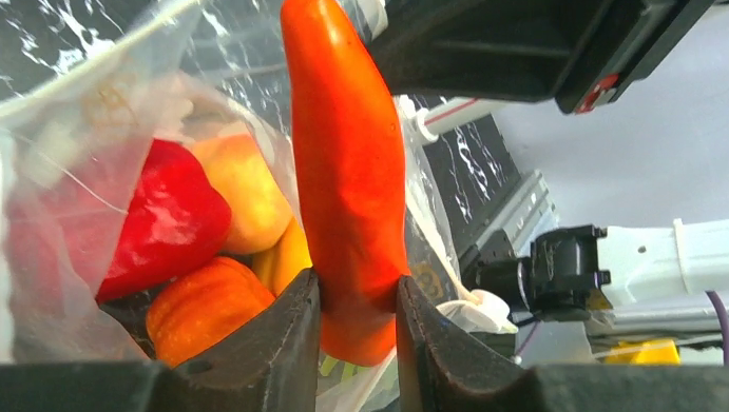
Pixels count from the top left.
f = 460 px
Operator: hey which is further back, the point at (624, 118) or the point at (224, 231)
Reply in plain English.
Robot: The point at (624, 118) sits farther back.
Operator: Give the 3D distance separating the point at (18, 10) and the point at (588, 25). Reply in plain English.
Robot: They're about 29.4 cm apart.
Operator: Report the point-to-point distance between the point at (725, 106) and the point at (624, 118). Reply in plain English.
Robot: Roughly 11.2 cm in a straight line.
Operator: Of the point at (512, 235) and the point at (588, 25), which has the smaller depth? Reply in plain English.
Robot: It's the point at (588, 25).
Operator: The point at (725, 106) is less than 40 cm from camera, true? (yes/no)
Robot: no
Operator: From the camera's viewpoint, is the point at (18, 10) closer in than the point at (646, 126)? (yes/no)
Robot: yes
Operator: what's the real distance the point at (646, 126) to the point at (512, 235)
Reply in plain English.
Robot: ~23.5 cm
